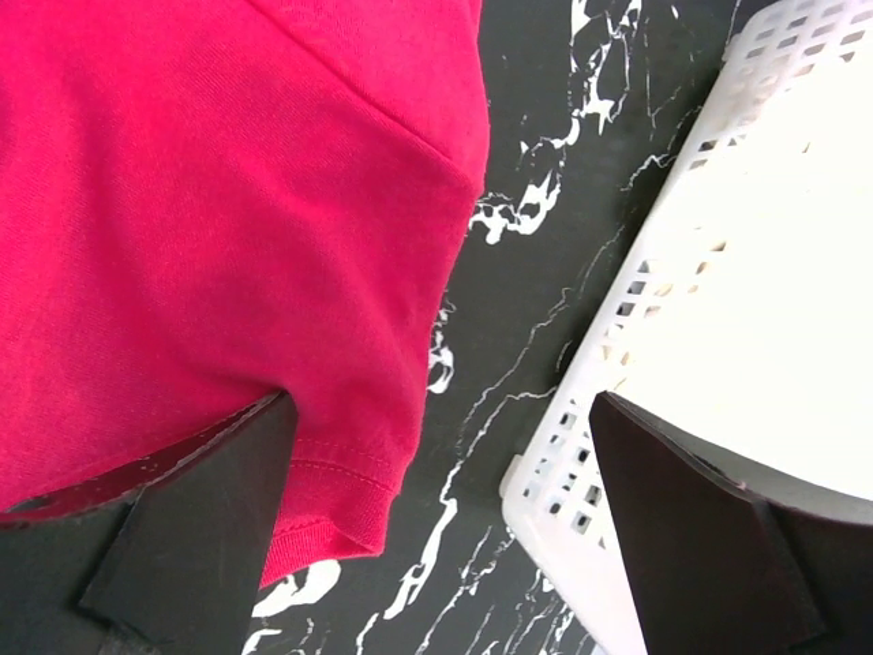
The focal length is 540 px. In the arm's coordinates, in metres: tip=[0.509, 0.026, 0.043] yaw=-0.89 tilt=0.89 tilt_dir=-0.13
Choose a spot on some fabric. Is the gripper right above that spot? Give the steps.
Fabric: pixel (240, 183)
Spot straight below the gripper: (416, 394)
Offset right in the image ≈ -0.040 m
Offset up in the image ≈ 0.060 m
Image right, in the arm's axes = (cos(yaw), sin(yaw)) = (cos(-0.89), sin(-0.89)) = (0.629, -0.777)
Image up, in the arm's axes = (-sin(yaw), cos(yaw)) = (0.777, 0.629)
Move = offset right · image right + offset up · image up = -0.040 · (0.629, -0.777) + 0.060 · (0.777, 0.629) = (0.021, 0.069) m
Target = tip + move = (0.509, 0.026) + (0.021, 0.069) = (0.530, 0.095) m
Length of the move = √(0.021² + 0.069²) = 0.072 m
Lined up (within 0.02 m)? 0.072 ≥ 0.02, so no
